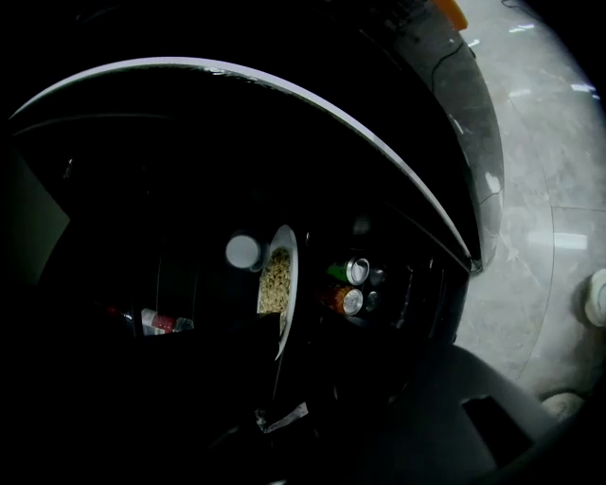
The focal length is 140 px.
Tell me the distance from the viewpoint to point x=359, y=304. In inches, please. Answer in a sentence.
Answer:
The range from the camera to point x=359, y=304 is 10.4in.
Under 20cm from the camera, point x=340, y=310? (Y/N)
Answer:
N
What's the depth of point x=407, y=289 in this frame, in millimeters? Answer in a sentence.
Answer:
Along the camera's viewing axis, point x=407, y=289 is 364mm out.
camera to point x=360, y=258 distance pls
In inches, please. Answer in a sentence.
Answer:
Point x=360, y=258 appears at a camera distance of 10.6in.
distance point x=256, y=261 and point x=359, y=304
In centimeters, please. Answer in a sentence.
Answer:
The distance of point x=256, y=261 from point x=359, y=304 is about 22.0cm.
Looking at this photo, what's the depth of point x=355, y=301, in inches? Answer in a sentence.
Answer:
Looking through the camera, point x=355, y=301 is about 10.3in away.
